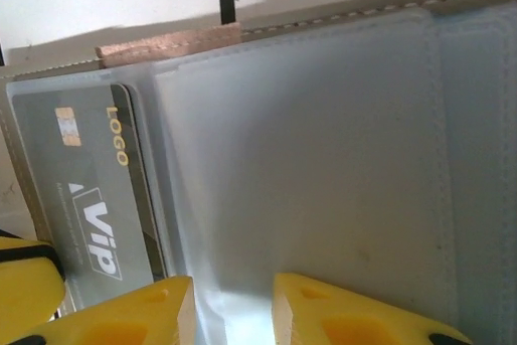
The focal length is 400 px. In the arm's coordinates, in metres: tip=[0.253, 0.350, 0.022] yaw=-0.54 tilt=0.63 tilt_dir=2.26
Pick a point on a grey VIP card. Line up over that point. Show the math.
Grey VIP card: at (79, 138)
Where the gripper would land: (242, 287)
Error right in the image ~ -0.048 m
Error up in the image ~ 0.033 m
Image right, in the arm's axes = (cos(yaw), sin(yaw)) = (cos(-0.54), sin(-0.54)) = (0.858, -0.514)
Image up, in the arm's axes = (-sin(yaw), cos(yaw)) = (0.514, 0.858)
Move = error right * image right + error up * image up = -0.048 * (0.858, -0.514) + 0.033 * (0.514, 0.858) = (-0.024, 0.053) m
Target = tip + move = (0.253, 0.350) + (-0.024, 0.053) = (0.229, 0.403) m
Distance to move = sqrt((-0.024)**2 + 0.053**2) = 0.058 m
Lined up to begin with (within 0.02 m)? 0.058 >= 0.02, so no
